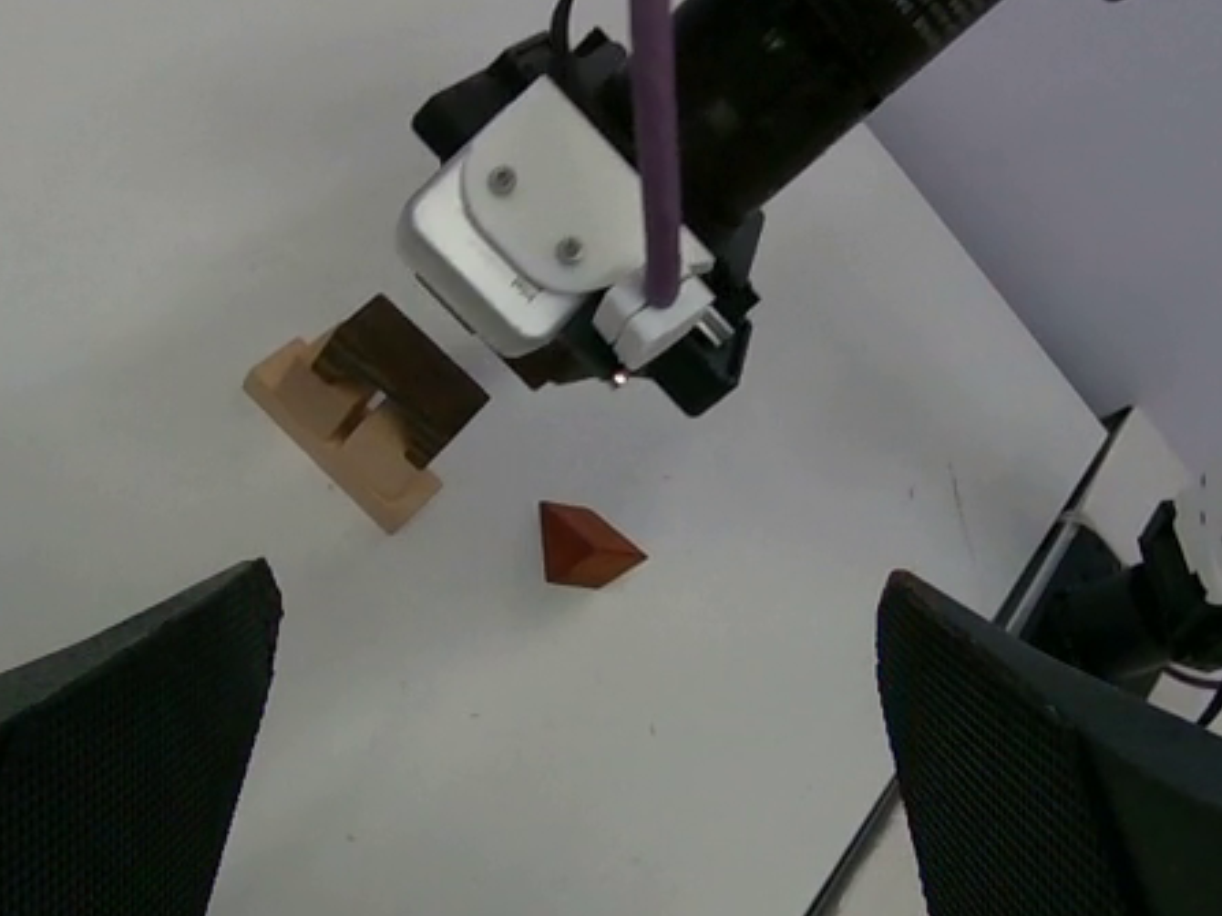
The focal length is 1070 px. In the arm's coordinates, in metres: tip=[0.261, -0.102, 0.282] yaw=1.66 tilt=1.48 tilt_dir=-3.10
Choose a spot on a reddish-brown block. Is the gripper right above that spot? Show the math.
Reddish-brown block: pixel (589, 553)
Going straight down, the gripper lands at: (154, 908)
Gap right in the image ≈ 0.141 m
Gap up in the image ≈ 0.160 m
Image right, in the arm's axes = (cos(yaw), sin(yaw)) = (cos(1.66), sin(1.66)) = (-0.089, 0.996)
Image up, in the arm's axes = (-sin(yaw), cos(yaw)) = (-0.996, -0.089)
Move = gap right × image right + gap up × image up = 0.141 × (-0.089, 0.996) + 0.160 × (-0.996, -0.089) = (-0.172, 0.126) m
Target = tip + move = (0.261, -0.102) + (-0.172, 0.126) = (0.089, 0.024) m
Distance to move = √((-0.172)² + 0.126²) = 0.213 m
Lined up (within 0.02 m)? 0.213 ≥ 0.02, so no
